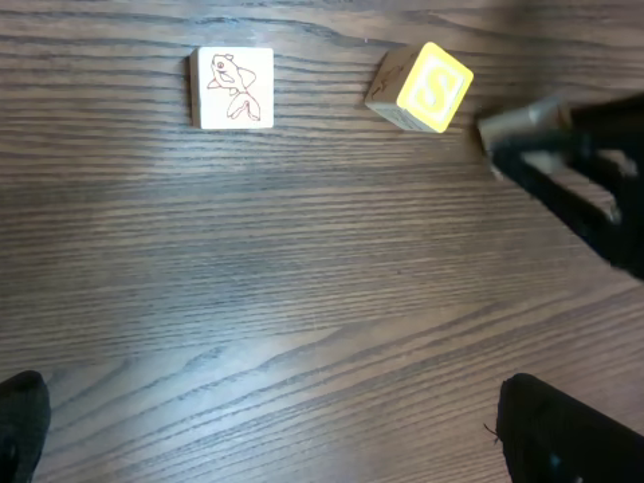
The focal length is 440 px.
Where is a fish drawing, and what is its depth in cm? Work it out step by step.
Pixel: (234, 87)
Edges: (207, 87), (248, 87)
Size in pixels = 248 - 207 = 41 px
Physical size ≈ 1.6 cm
Depth = focal length · physical size / size in pixels = 440 · 1.6 / 41 = 17.2 cm
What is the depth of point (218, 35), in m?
0.188
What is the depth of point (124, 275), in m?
0.207
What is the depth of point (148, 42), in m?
0.182
